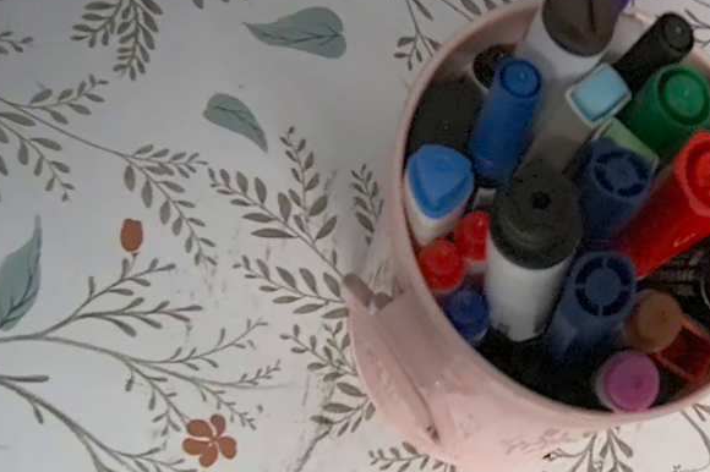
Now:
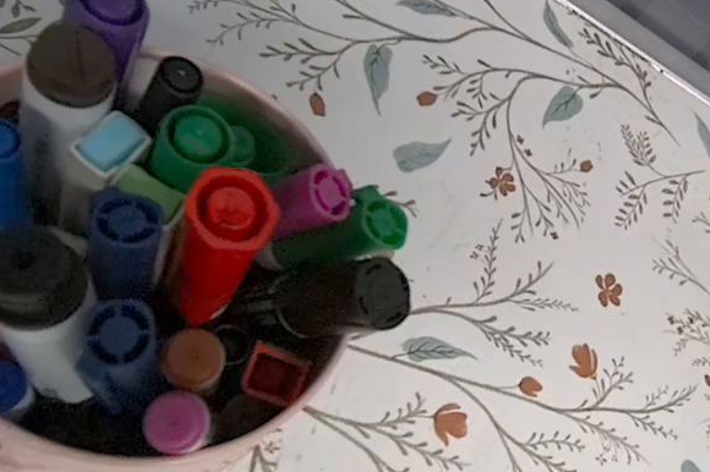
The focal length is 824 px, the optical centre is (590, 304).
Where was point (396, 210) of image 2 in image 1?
out of view
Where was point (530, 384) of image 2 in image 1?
out of view
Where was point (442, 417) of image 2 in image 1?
out of view
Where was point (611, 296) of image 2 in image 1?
out of view
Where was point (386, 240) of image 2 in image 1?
out of view
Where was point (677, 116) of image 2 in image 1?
out of view
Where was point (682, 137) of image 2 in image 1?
out of view
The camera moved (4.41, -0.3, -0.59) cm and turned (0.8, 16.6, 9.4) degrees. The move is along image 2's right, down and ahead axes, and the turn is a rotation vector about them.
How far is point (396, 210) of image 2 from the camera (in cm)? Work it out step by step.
In image 1: out of view, so can't triangulate
Depth by eye ~ 19.3 cm
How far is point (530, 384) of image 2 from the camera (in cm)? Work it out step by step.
In image 1: out of view, so can't triangulate
Depth by eye ~ 36.4 cm
